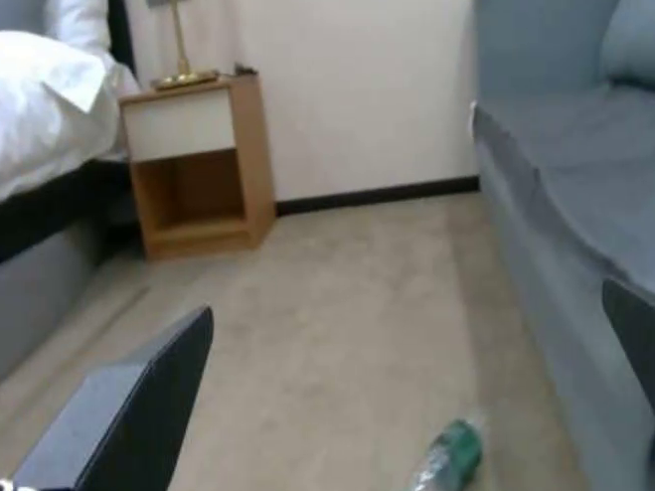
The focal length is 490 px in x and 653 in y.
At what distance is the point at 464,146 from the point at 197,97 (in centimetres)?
97.7

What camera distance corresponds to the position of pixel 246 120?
1.756m

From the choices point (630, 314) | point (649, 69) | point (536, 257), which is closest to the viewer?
point (630, 314)

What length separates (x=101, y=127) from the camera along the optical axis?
5.145 feet

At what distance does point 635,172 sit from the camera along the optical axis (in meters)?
0.623

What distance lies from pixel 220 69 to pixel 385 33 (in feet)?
2.123

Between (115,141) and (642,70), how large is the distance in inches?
62.34

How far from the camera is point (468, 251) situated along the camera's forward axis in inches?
55.15

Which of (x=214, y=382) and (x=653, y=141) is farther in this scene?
(x=214, y=382)

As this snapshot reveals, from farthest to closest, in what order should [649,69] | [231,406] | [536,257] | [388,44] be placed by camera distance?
[388,44], [649,69], [231,406], [536,257]

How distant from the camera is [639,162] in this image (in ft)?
2.141

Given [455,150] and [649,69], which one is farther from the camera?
[455,150]

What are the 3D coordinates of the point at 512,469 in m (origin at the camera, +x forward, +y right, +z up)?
(0.697, 0.272, -0.248)

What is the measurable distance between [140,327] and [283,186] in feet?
2.642

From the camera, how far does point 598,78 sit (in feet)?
4.986

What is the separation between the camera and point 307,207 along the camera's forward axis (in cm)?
200.8

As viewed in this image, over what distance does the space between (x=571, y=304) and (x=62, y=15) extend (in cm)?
179.9

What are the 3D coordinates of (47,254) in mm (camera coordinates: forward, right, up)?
(1446, -786, -20)

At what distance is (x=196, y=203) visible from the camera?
2.015 meters

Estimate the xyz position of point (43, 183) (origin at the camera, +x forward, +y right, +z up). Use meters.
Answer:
(1.388, -0.764, 0.126)

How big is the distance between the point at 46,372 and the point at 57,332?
0.201m

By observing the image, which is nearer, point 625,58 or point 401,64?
point 625,58

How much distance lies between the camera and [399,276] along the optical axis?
1.341 m
